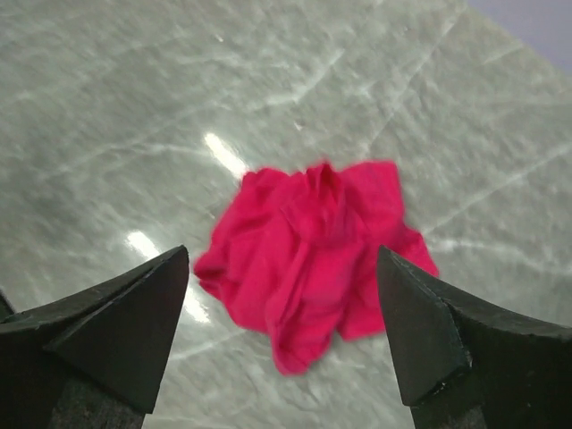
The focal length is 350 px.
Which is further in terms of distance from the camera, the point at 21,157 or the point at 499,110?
the point at 21,157

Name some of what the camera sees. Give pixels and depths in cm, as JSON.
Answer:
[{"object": "magenta-red t-shirt", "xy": [313, 241], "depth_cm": 33.8}]

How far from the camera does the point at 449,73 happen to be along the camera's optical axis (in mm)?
455

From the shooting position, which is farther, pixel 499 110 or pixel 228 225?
pixel 499 110

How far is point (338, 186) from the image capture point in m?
0.34

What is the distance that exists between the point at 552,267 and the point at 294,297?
11.78 inches

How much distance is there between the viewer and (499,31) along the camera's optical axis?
0.46 metres

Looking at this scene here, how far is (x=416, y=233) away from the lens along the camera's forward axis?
40.3 cm

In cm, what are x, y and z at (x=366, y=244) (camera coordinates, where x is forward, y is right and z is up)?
(36.3, 7.6, -3.3)

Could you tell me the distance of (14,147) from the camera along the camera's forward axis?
1.565 feet

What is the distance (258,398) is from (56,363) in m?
0.36

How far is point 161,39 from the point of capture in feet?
1.64

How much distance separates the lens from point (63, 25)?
0.52 m

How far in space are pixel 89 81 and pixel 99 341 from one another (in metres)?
0.52

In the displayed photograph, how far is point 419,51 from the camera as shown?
0.47m

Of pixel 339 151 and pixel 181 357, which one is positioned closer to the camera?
pixel 181 357

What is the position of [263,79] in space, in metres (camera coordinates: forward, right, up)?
(0.472, -0.040, 0.179)

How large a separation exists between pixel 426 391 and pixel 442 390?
0.037 feet
